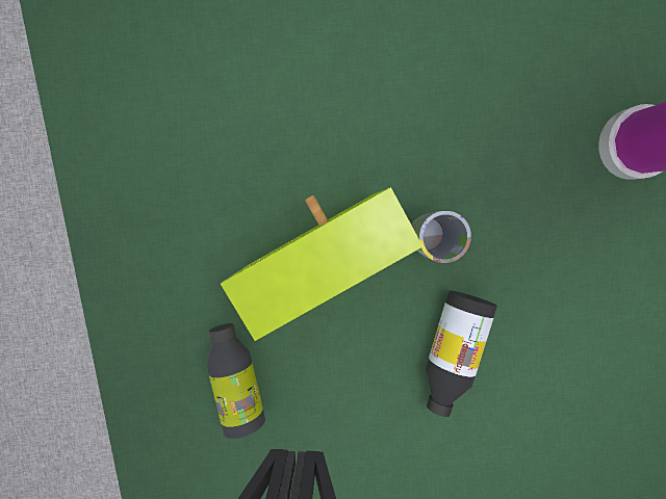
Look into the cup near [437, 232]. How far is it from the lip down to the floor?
2.8 inches
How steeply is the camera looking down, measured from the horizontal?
85 degrees
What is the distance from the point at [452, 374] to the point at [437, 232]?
6.8 inches
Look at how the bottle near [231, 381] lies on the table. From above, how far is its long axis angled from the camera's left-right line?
78 degrees
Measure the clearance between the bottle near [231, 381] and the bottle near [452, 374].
8.0 inches
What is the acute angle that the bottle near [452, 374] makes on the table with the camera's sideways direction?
75 degrees
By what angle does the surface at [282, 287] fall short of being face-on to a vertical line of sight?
0 degrees
